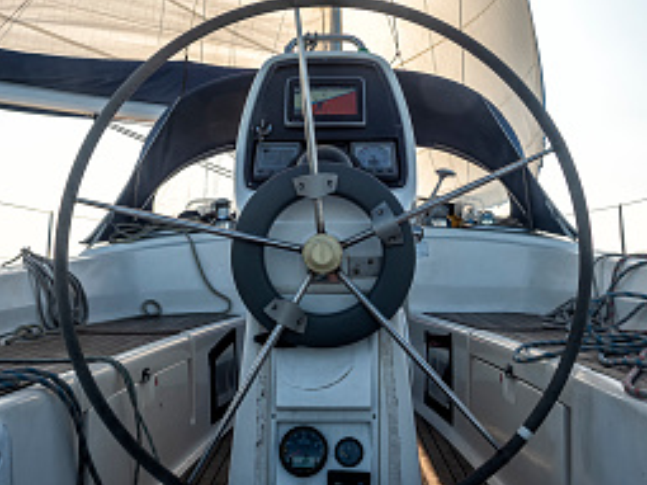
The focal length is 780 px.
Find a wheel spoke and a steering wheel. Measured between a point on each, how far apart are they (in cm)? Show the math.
Wheel spoke: at (308, 120), depth ≈ 124.6 cm
Steering wheel: at (303, 250), depth ≈ 119.4 cm
Difference across the image ≈ 20.1 cm
Depth difference = 124.6 - 119.4 = 5.2 cm
Straight-line distance = sqrt(difference across the image^2 + depth difference^2) = sqrt(20.1^2 + 5.2^2) = 20.8 cm
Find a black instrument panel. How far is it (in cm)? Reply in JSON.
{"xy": [336, 120], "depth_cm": 188.9}
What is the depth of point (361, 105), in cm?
189.3
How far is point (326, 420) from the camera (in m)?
1.434
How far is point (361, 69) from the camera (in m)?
1.910
